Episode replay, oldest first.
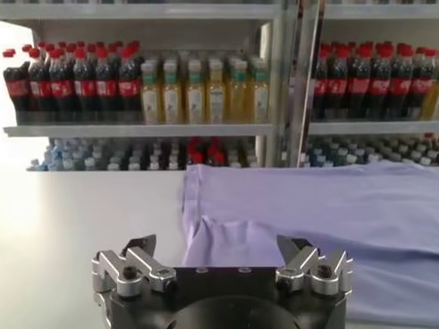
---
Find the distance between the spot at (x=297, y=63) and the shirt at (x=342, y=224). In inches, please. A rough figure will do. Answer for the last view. 24 in
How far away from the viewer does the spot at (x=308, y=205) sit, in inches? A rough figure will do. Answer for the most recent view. 15 in
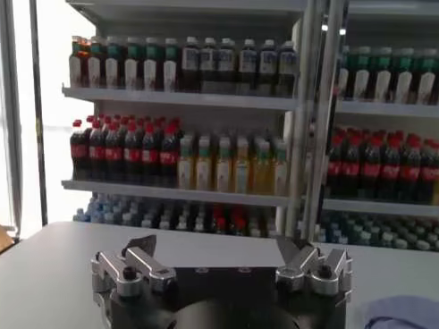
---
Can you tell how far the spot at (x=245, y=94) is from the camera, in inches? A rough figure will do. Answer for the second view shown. 44 in
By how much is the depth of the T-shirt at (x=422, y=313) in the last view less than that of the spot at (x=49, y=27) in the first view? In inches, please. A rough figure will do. 29 in
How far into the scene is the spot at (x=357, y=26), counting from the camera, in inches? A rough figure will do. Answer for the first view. 49 in
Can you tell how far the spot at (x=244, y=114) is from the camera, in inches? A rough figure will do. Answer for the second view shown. 56 in
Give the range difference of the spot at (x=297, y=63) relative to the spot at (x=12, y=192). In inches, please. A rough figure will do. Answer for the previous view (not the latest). 18 in
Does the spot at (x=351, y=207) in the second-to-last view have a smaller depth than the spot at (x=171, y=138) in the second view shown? yep
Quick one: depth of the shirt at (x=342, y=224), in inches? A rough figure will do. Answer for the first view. 14 in
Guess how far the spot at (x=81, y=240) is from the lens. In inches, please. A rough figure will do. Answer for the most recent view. 21 in
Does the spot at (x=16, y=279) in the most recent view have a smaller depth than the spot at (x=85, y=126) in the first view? yep
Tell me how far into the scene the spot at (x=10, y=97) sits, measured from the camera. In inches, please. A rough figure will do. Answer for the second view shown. 67 in
